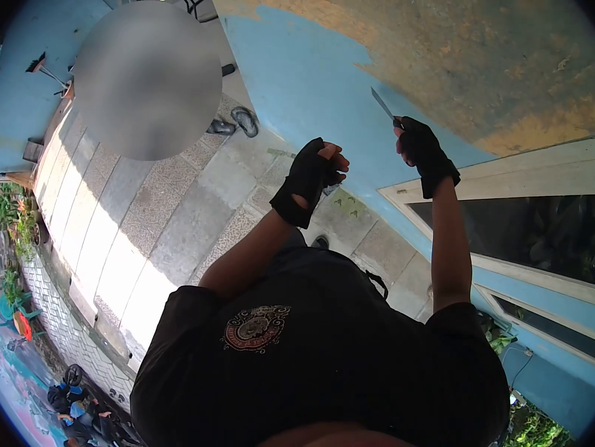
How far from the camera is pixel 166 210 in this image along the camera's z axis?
151.3 cm

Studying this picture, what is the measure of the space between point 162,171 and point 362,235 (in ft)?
5.078

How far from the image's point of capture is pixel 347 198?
152.4 cm

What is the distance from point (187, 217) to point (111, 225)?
0.782 m

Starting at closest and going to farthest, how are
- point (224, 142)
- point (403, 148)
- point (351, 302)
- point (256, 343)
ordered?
point (256, 343) → point (403, 148) → point (351, 302) → point (224, 142)

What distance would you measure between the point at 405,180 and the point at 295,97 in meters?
0.528

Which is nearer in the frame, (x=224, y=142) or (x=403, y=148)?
(x=403, y=148)

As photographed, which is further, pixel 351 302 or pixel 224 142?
pixel 224 142

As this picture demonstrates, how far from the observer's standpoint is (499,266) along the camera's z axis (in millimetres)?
677

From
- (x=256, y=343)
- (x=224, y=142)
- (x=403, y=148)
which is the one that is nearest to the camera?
(x=256, y=343)

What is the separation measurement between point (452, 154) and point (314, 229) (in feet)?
3.701

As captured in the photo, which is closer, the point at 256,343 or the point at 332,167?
the point at 256,343

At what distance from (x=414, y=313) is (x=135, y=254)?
7.146 ft

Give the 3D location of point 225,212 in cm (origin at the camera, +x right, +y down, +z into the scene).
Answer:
(-49.5, -7.7, 152.1)

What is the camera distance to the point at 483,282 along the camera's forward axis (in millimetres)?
983

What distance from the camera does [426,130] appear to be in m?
0.359

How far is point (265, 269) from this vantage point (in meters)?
0.429

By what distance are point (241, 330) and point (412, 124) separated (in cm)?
44.9

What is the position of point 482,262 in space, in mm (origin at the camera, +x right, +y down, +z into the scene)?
(812, 173, 755)

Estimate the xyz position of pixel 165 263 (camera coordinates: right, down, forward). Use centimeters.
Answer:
(-100.6, 30.2, 151.6)

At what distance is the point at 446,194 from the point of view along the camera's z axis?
0.349 metres

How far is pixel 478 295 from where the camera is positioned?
119.6 cm

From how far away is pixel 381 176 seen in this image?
929mm
